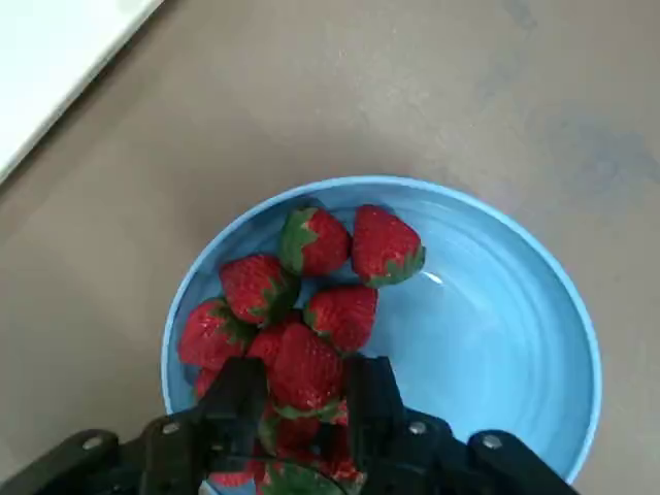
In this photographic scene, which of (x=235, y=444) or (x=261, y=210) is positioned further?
(x=261, y=210)

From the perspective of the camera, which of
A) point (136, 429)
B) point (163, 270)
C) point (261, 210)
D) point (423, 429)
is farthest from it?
point (136, 429)

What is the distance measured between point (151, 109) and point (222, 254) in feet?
0.26

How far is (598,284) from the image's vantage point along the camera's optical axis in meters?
0.18

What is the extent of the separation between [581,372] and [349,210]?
12.3 cm

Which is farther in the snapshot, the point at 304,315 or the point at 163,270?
the point at 163,270

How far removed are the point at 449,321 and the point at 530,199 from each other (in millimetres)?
67

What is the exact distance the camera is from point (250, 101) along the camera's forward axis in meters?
0.18

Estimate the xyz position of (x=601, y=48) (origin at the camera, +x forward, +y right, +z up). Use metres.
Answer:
(0.165, 0.112, 0.085)

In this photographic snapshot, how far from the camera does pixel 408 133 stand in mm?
180

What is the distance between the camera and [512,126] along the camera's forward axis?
0.17 metres

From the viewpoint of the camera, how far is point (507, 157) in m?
0.18

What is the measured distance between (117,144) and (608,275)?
244 millimetres

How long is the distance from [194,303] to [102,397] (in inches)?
3.90

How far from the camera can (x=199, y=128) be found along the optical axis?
0.19 metres

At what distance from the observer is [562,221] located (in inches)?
7.13

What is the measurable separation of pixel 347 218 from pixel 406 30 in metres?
0.09

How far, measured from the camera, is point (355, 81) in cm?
17.8

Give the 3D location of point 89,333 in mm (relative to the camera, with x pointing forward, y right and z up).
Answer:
(219, -135, -45)

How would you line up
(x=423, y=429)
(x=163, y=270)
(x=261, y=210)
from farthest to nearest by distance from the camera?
(x=163, y=270) → (x=261, y=210) → (x=423, y=429)

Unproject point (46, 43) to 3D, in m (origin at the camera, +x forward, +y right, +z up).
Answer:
(0.186, -0.135, 0.098)

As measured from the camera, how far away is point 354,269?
17.1cm

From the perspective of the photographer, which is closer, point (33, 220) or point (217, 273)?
point (217, 273)
